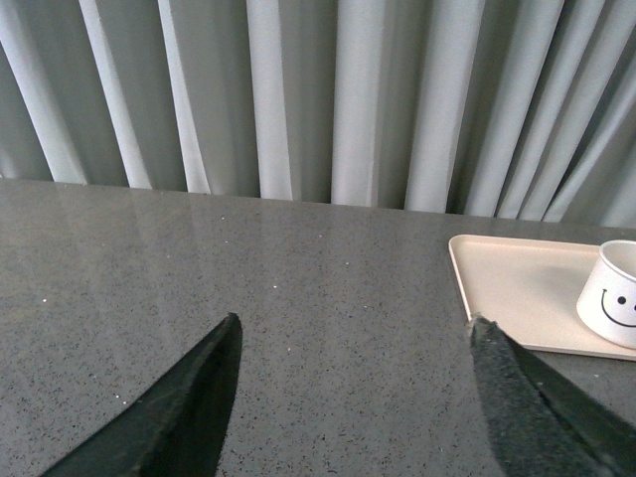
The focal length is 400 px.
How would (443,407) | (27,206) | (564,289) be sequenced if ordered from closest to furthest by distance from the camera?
(443,407) < (564,289) < (27,206)

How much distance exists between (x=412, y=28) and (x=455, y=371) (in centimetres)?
45.9

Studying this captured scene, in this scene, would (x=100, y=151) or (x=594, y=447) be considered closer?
(x=594, y=447)

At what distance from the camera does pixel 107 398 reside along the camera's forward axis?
0.35 metres

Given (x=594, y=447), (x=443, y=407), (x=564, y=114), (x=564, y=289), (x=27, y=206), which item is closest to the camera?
(x=594, y=447)

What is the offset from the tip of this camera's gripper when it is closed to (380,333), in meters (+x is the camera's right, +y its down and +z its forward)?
(0.059, 0.074, 0.325)

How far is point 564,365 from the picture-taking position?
396 millimetres

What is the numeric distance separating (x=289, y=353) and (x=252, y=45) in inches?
16.97

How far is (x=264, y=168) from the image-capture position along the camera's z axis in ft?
2.24

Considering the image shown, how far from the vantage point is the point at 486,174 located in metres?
0.64

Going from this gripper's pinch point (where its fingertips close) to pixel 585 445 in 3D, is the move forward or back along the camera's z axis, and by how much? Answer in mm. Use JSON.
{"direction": "back", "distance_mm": 40}

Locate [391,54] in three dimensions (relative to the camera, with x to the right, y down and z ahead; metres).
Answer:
(0.105, -0.270, 0.559)

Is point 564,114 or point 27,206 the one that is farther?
point 27,206

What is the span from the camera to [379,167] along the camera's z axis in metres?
0.66

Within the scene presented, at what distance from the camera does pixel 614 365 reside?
398 mm

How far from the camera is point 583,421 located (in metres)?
0.06

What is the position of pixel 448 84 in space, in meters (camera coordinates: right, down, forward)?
(0.187, -0.227, 0.561)

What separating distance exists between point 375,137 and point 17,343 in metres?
0.53

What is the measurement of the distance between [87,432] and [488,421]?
348 mm

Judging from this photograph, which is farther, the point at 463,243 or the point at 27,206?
the point at 27,206

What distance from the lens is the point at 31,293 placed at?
1.562ft

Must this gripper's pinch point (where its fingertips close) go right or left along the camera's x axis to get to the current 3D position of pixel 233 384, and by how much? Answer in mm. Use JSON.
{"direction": "left", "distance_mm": 29}

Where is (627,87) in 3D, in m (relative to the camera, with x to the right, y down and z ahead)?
(0.424, -0.214, 0.537)

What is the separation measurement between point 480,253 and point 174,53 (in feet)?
1.72

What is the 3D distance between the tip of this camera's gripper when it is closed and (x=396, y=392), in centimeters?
29.2

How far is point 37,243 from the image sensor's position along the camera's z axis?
0.57 meters

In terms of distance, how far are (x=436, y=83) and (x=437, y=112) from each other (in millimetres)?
41
